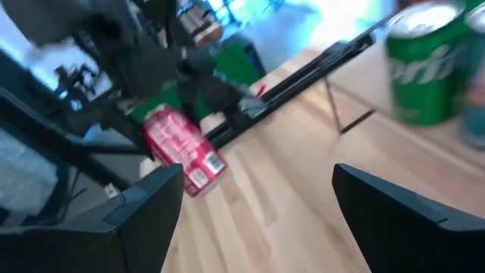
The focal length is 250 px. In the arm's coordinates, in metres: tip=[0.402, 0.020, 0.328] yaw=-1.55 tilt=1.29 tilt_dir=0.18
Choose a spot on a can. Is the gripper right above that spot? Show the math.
Can: pixel (427, 27)
Where the gripper would land: below the picture
Error right in the picture ≈ 0.144 m
Error up in the picture ≈ 0.154 m
Picture right, in the arm's axes = (cos(yaw), sin(yaw)) = (cos(-1.55), sin(-1.55)) = (0.021, -1.000)
Picture up, in the arm's axes = (-sin(yaw), cos(yaw)) = (1.000, 0.021)
Move = error right * picture right + error up * picture up = 0.144 * (0.021, -1.000) + 0.154 * (1.000, 0.021) = (0.157, -0.141) m
Goal = tip + move = (0.402, 0.020) + (0.157, -0.141) = (0.559, -0.121) m
Distance to move = sqrt(0.157^2 + (-0.141)^2) = 0.211 m
Lined up (within 0.02 m)? 0.211 >= 0.02, so no
